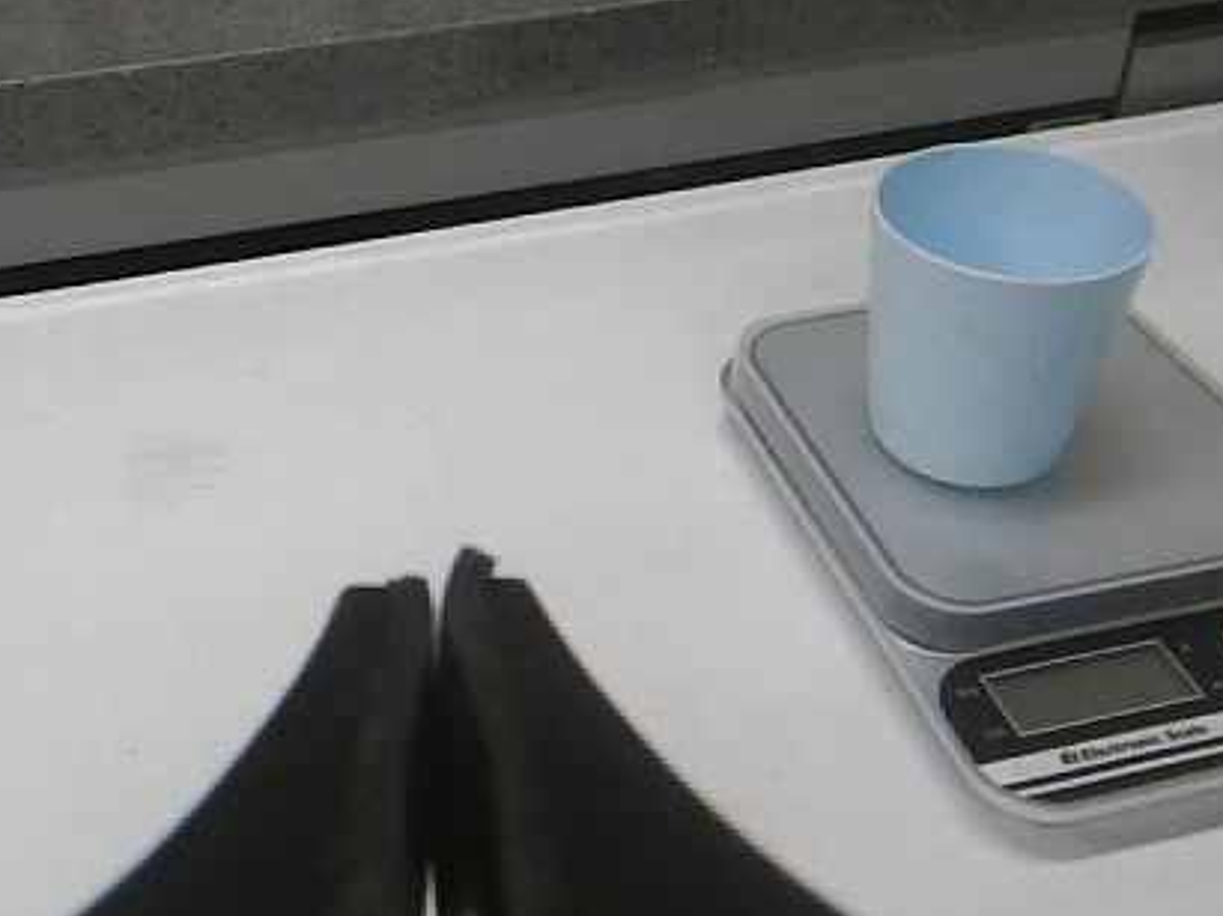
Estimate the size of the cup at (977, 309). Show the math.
Physical size ≈ 10.2 cm
Endpoints: (913, 470), (1042, 152)
Apparent size = √((1042 - 913)² + (470 - 152)²) = 343 px
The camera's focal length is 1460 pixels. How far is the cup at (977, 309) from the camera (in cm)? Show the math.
Depth = focal length · physical size / apparent size = 1460 · 10.2 / 343 = 43.4 cm
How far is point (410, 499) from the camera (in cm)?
50.4
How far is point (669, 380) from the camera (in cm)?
55.4
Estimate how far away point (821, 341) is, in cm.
50.8
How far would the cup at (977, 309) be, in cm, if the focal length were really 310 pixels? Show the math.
Depth = focal length · physical size / apparent size = 310 · 10.2 / 343 = 9.2 cm
